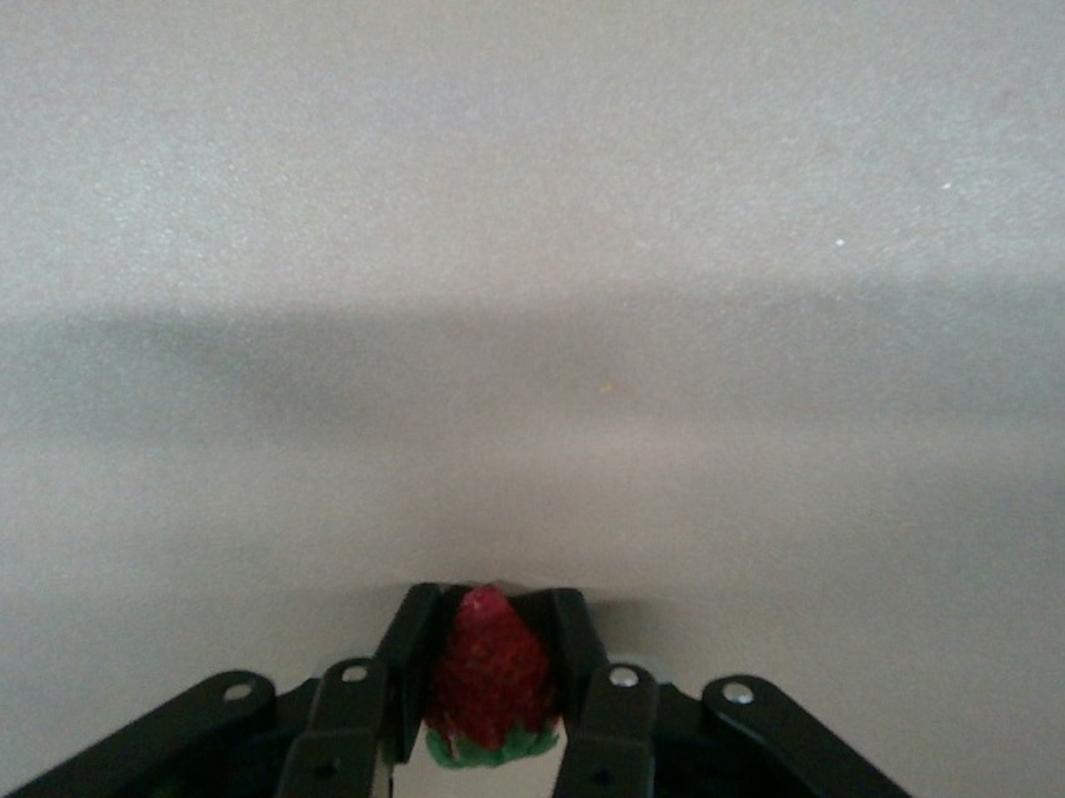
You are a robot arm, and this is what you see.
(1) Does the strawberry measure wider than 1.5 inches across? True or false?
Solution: false
